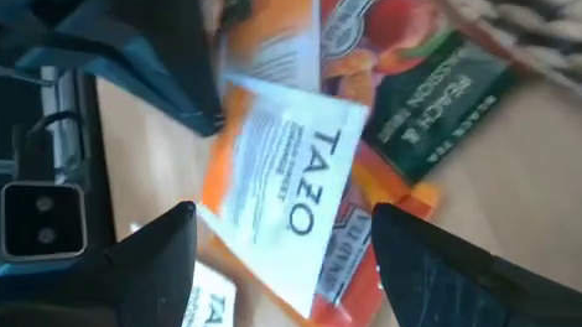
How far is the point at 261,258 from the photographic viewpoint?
0.488ft

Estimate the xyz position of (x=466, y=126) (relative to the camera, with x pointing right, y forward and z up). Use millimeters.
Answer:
(50, 120, 10)

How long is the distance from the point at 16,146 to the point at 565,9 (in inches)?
10.22

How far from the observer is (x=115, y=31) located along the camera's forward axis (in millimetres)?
129

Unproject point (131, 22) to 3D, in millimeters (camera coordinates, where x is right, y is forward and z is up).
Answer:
(-53, 129, 47)

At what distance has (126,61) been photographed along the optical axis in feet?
0.491

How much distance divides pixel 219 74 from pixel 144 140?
71mm

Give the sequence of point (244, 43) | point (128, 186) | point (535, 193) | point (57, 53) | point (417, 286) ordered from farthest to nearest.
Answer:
point (128, 186), point (244, 43), point (57, 53), point (535, 193), point (417, 286)

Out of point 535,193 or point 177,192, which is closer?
point 535,193

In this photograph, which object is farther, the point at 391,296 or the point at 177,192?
the point at 177,192

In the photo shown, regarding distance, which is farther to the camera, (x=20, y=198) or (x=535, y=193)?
(x=20, y=198)

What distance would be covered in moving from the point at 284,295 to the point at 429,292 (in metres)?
0.070

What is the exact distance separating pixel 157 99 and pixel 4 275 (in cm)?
13.5

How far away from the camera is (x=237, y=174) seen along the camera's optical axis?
0.515ft

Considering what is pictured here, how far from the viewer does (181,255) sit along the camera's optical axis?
8.3cm

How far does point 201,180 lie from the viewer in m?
0.184

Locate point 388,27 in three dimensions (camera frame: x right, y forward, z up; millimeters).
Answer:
(31, 133, 44)

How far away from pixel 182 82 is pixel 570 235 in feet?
0.420

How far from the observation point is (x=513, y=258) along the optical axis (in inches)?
4.44

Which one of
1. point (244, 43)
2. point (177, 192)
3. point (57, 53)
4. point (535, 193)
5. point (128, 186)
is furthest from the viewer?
point (128, 186)

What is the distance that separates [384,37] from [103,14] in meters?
0.091

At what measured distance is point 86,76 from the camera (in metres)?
0.260

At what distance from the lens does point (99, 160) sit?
9.57 inches
